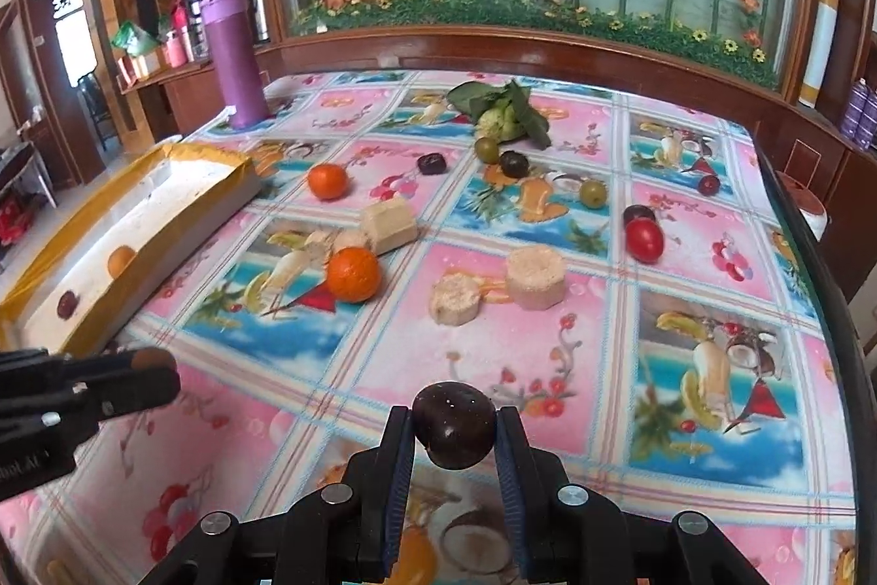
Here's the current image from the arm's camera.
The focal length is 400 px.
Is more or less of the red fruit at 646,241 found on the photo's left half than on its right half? Less.
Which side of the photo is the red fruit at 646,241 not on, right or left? Left.
